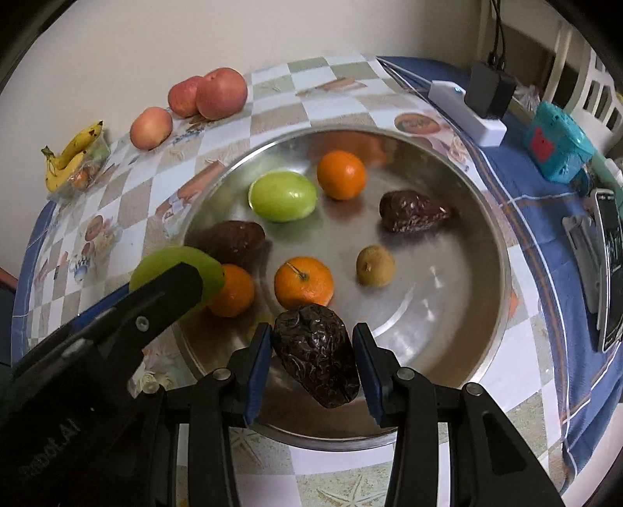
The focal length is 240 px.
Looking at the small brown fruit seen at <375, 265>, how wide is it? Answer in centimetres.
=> 2.4 centimetres
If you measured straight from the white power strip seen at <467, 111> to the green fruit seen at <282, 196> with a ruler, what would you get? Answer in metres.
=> 0.241 metres
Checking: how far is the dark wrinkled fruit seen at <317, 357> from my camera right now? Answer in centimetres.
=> 10.0 centimetres
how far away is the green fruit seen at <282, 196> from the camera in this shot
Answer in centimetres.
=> 16.1 centimetres
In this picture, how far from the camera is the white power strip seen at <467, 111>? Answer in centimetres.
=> 18.6 centimetres
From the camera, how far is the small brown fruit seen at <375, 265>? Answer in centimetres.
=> 13.9 centimetres
